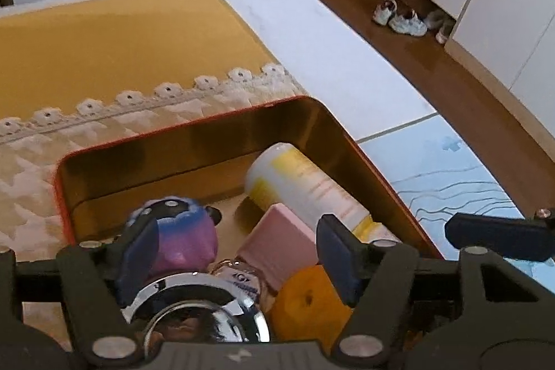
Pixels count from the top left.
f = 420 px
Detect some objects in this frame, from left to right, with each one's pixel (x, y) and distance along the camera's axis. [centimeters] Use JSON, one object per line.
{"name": "round silver metal object", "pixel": [111, 347], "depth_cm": 5.9}
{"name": "pink box", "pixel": [280, 245], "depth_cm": 23.2}
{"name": "orange fruit", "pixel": [307, 306], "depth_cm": 19.1}
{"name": "round silver metal object", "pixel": [362, 346], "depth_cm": 5.8}

